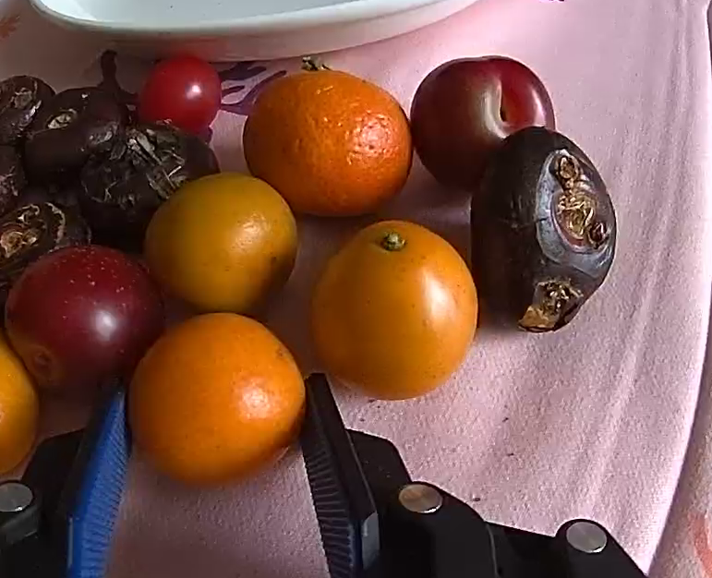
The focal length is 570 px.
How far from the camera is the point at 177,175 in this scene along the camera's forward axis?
0.493 feet

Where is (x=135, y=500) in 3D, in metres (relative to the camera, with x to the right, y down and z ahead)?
(-0.049, 0.051, 0.119)

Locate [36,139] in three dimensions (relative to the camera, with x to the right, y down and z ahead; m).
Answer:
(-0.109, -0.052, 0.170)

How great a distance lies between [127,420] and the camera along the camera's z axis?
109 mm

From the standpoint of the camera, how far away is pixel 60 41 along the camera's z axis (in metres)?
0.237

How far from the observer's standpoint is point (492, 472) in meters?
0.119

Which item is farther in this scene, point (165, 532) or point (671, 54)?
point (671, 54)

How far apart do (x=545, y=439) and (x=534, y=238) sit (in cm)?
4.4

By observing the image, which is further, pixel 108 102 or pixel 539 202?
pixel 108 102

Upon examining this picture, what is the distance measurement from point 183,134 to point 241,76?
58mm

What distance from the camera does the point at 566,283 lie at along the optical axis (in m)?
0.125

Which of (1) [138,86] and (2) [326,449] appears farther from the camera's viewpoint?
(1) [138,86]

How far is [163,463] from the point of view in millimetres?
105

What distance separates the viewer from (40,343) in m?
0.112

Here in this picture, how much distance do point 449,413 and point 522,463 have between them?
21 millimetres

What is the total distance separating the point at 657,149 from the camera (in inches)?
6.60

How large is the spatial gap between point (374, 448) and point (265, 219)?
0.058 m
